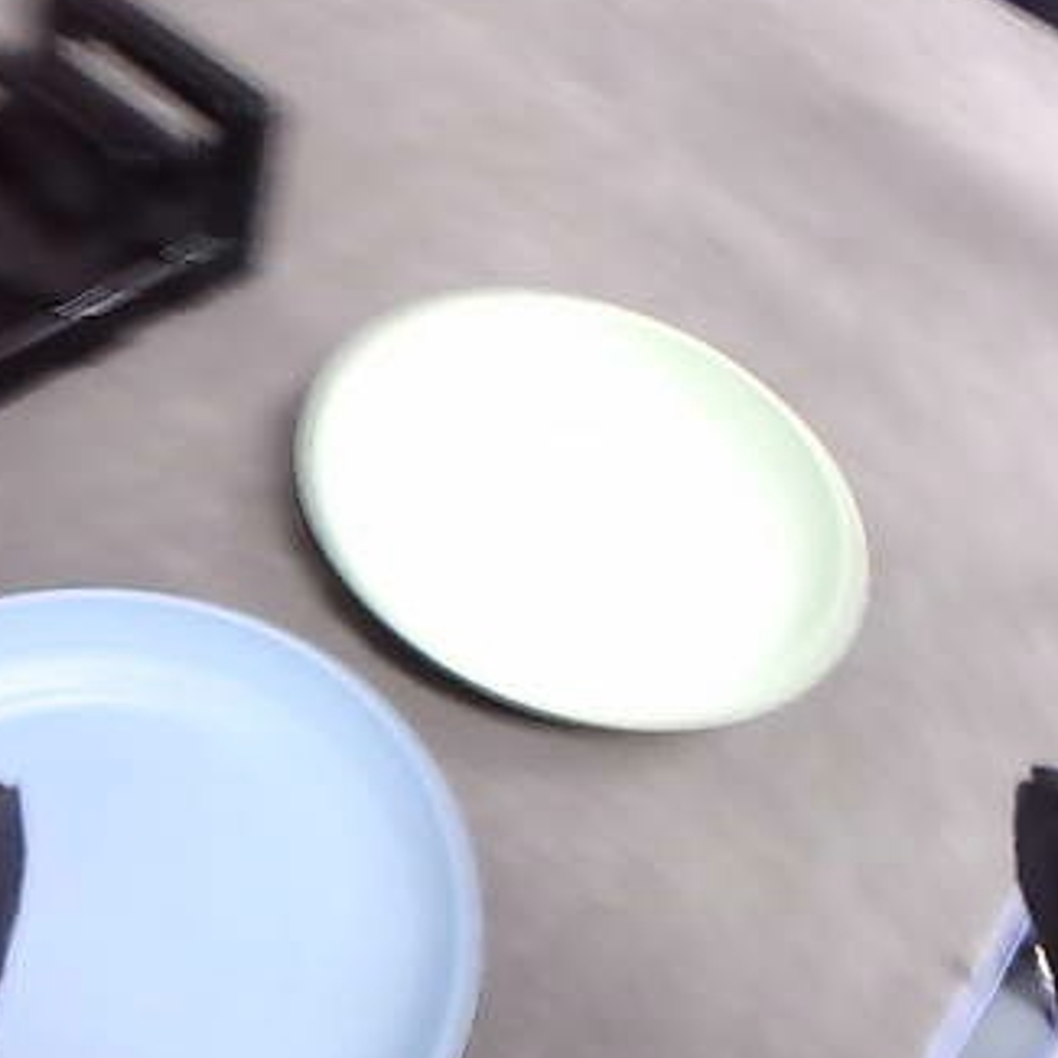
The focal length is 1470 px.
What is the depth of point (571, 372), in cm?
59.1
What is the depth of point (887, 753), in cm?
50.3
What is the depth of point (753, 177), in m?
0.722
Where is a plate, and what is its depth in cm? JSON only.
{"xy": [574, 506], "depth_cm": 54.2}
